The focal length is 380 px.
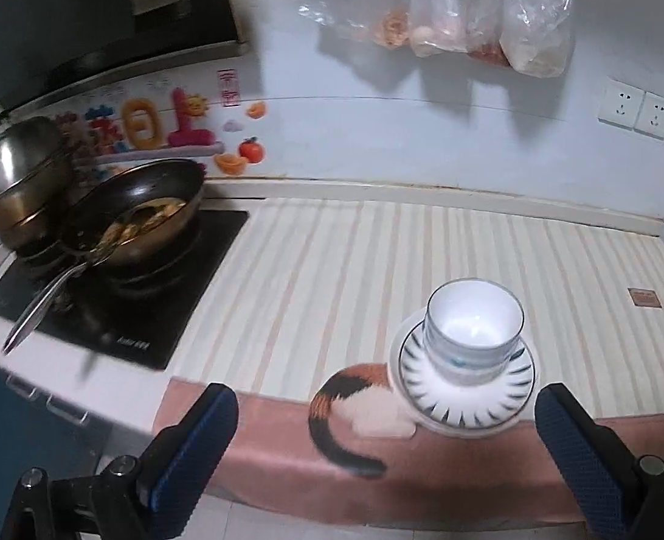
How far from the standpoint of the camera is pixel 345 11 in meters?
0.468

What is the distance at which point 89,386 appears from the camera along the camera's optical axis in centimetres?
50.0

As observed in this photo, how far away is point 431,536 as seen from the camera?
883mm

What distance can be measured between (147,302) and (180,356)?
14.8 cm

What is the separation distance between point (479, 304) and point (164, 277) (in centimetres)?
52.6

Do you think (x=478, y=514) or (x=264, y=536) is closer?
(x=478, y=514)

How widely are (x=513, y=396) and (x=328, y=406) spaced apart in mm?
239

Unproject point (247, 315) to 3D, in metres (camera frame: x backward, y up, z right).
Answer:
(-0.588, -0.072, -0.137)

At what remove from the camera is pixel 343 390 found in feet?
1.556

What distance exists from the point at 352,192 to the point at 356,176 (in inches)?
1.33

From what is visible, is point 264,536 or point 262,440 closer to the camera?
point 262,440

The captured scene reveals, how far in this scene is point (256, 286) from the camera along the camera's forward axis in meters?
0.633

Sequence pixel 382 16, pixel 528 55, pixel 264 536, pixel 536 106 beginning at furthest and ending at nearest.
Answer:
pixel 264 536 > pixel 536 106 > pixel 382 16 > pixel 528 55

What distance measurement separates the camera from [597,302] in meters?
0.533

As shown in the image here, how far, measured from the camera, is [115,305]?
0.615 metres

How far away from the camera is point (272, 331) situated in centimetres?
56.2

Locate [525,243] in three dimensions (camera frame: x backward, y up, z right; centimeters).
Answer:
(-66.0, 5.4, 37.8)

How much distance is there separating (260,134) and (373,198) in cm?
27.9

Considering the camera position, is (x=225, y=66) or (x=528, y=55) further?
(x=225, y=66)

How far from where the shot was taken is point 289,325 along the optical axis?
22.32 inches

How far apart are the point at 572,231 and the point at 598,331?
0.280 meters

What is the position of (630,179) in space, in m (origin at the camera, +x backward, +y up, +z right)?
(-0.597, 0.205, 0.642)

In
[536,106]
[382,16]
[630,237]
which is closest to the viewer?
[382,16]
